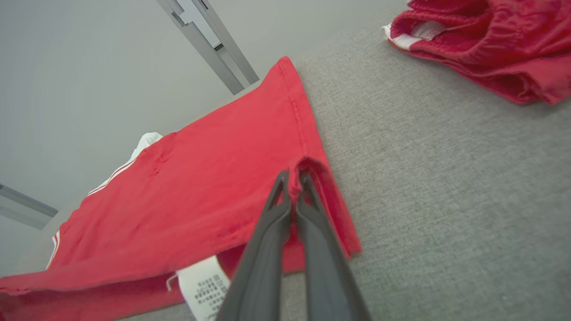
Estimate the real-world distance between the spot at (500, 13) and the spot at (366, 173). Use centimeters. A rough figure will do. 10 cm.
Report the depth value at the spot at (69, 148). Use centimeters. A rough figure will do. 73 cm.
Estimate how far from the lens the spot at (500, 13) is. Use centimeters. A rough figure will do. 10 cm.
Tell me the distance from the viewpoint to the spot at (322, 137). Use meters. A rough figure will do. 0.18 m.
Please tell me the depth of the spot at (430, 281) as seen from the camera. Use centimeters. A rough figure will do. 9 cm.
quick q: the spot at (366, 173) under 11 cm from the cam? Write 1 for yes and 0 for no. 0
